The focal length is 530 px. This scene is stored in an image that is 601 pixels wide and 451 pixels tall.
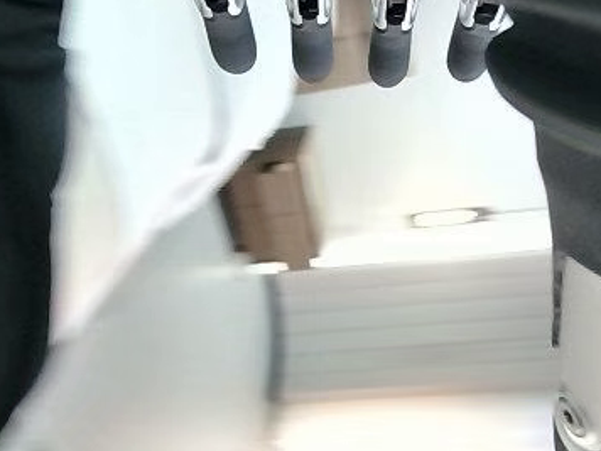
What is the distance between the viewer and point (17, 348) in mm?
412

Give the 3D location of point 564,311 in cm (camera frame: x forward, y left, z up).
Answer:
(10.7, -5.5, -1.8)

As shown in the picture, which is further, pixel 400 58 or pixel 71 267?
pixel 71 267

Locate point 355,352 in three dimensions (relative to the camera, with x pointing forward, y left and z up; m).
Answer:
(2.372, -0.249, -0.558)

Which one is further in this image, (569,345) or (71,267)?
(71,267)

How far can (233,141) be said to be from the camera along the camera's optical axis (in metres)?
0.970

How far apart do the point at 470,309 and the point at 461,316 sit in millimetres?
49

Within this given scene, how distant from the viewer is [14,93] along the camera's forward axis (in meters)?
0.378

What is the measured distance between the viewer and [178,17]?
71.1 centimetres

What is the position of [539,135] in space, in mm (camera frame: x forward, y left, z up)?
(77, -37, 14)

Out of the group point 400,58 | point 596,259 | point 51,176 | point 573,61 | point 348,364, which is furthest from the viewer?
point 348,364

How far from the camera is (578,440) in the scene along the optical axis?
0.442 ft

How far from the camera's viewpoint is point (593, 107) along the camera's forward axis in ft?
0.196

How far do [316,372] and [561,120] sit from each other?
2398 mm

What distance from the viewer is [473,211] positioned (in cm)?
224.2

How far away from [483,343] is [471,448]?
17.33 inches

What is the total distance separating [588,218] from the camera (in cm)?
8.0

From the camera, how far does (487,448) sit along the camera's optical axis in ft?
6.593

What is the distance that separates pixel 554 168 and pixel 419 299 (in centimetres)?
237.4

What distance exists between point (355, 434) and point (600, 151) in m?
2.267

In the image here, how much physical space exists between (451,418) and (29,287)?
6.698 feet

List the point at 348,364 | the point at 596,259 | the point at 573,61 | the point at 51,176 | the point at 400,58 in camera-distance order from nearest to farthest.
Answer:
1. the point at 573,61
2. the point at 596,259
3. the point at 400,58
4. the point at 51,176
5. the point at 348,364
